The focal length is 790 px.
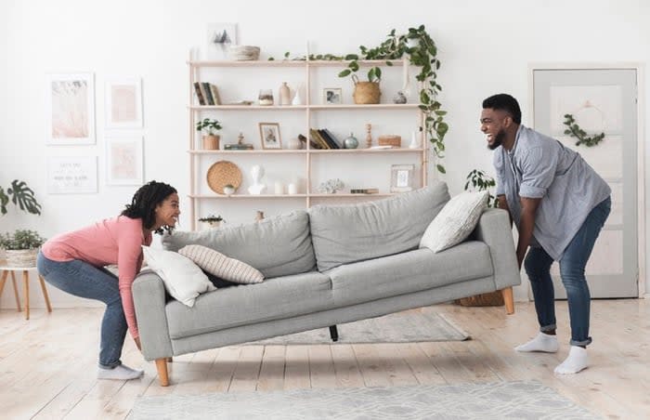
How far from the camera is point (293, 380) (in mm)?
3854

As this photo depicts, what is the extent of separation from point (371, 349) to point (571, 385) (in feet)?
4.15

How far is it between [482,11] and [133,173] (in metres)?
3.20

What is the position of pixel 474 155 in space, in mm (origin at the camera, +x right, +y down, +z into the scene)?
(1255, -455, 6590)

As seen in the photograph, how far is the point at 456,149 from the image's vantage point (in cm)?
659

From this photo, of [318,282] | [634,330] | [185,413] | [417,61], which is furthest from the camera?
[417,61]

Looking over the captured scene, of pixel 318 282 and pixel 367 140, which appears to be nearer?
pixel 318 282

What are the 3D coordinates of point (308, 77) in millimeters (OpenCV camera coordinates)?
(-133, -1085, 6457)

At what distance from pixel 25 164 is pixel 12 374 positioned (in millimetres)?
2872

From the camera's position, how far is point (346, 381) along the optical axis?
12.5ft

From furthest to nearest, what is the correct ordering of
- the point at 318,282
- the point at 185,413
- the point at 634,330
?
the point at 634,330, the point at 318,282, the point at 185,413

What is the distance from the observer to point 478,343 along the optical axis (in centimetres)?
468

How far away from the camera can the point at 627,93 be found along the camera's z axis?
654 centimetres

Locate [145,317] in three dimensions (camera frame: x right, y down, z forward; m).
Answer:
(-0.85, 0.51, 3.72)

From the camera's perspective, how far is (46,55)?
6.50 m

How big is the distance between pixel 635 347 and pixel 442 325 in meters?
1.27

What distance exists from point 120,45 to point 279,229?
2871 millimetres

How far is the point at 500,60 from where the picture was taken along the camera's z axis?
6551 millimetres

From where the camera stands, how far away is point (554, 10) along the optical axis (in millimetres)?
6547

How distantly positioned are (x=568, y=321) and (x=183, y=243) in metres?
2.77

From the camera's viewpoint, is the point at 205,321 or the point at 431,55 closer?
the point at 205,321

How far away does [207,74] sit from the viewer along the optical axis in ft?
21.5

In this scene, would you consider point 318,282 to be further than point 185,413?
Yes
